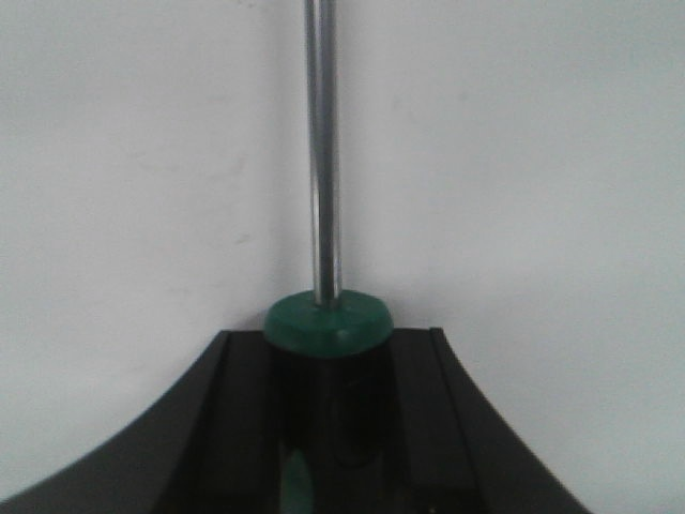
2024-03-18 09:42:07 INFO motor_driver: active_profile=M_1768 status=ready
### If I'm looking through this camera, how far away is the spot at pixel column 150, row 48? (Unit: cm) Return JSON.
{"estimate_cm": 11.2}

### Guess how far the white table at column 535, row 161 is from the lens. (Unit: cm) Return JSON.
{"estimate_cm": 12.6}

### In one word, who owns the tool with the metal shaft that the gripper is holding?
Unknown

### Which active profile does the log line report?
The active profile is M_1768.

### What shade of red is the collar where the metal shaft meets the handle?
It isn't red; it's green.

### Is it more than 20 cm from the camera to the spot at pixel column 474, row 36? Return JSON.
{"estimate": false}

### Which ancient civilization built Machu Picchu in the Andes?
The Inca

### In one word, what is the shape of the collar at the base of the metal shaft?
Round

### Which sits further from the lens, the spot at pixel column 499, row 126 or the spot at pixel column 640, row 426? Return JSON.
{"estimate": "spot at pixel column 640, row 426"}

